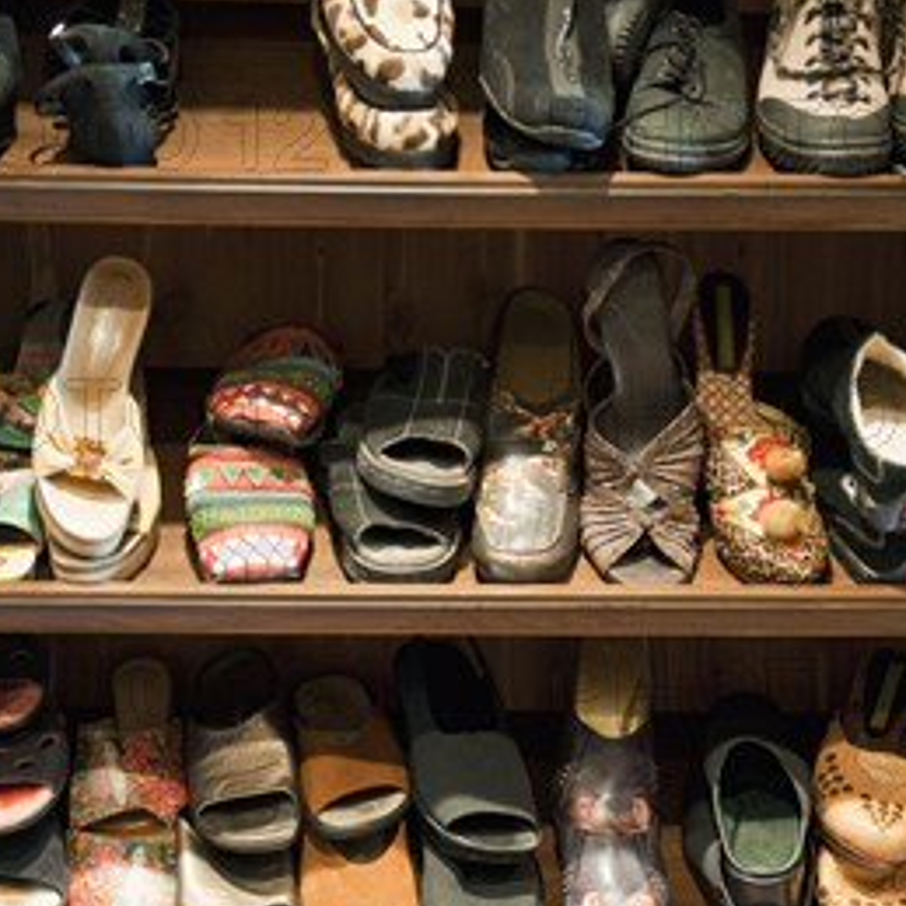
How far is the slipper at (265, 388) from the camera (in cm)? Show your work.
Edge pixels: (212, 388), (341, 388)
True span across the line of sight ≈ 13.2 cm
Span in pixels = 341 − 212 = 129 px
Focal length ≈ 2380 px
Distance = focal length × true span ÷ span in pixels = 2380 × 13.2 ÷ 129 = 243.5 cm
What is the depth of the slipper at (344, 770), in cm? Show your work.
Edge pixels: (331, 675), (352, 844)
True span across the line of sight ≈ 18.5 cm
Span in pixels = √((352 − 331)² + (844 − 675)²) = 170 px
Distance = focal length × true span ÷ span in pixels = 2380 × 18.5 ÷ 170 = 259.0 cm
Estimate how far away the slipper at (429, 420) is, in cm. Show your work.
Edge pixels: (427, 349), (428, 510)
True span across the line of sight ≈ 16.3 cm
Span in pixels = √((428 − 427)² + (510 − 349)²) = 161 px
Distance = focal length × true span ÷ span in pixels = 2380 × 16.3 ÷ 161 = 241.0 cm
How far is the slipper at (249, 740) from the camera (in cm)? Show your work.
Edge pixels: (231, 650), (247, 858)
True span across the line of sight ≈ 22.2 cm
Span in pixels = √((247 − 231)² + (858 − 650)²) = 209 px
Distance = focal length × true span ÷ span in pixels = 2380 × 22.2 ÷ 209 = 252.8 cm
